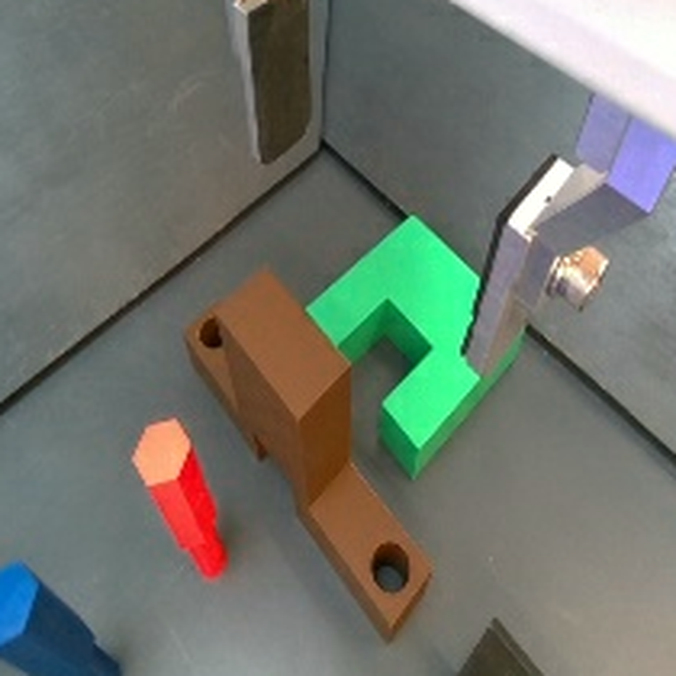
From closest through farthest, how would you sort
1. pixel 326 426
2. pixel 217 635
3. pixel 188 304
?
1. pixel 326 426
2. pixel 217 635
3. pixel 188 304

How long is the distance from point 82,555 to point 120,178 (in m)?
0.19

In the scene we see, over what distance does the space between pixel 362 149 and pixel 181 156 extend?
0.14 metres

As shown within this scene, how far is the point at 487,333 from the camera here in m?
0.13

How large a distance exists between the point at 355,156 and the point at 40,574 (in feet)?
1.02

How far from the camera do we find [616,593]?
273mm

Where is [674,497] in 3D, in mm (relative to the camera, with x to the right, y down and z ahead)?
(201, 71, 298)

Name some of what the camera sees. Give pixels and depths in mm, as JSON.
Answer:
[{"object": "blue cylinder", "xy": [46, 632], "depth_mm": 183}, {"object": "red peg", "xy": [188, 497], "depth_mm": 206}]

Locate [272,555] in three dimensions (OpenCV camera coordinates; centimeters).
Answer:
(-3.7, 9.1, 28.2)

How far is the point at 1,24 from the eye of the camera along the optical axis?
29.8cm

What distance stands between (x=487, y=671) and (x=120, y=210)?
1.011 feet

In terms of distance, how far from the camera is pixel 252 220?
0.40 m

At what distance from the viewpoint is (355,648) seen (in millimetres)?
261

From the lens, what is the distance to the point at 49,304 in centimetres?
33.0

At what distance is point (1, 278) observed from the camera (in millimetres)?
313

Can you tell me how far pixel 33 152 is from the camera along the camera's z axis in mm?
316

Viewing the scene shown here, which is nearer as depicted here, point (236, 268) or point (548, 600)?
point (548, 600)

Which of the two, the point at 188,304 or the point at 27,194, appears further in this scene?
the point at 188,304
